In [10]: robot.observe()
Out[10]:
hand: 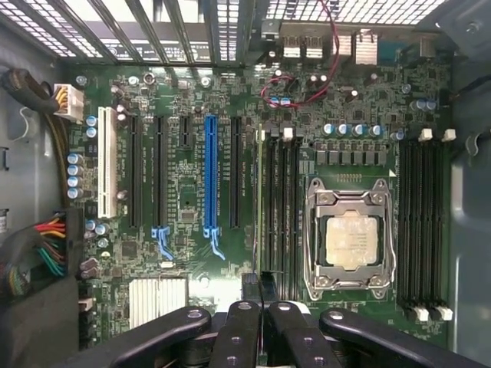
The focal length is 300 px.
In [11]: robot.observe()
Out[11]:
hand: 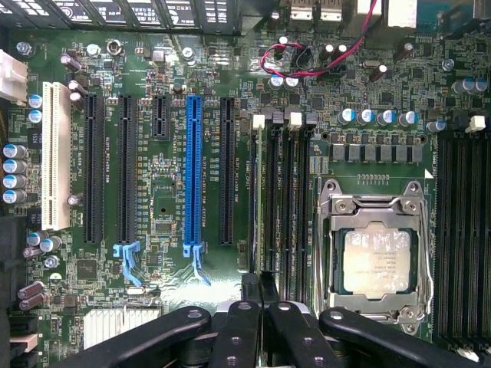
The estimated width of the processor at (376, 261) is 44 mm.
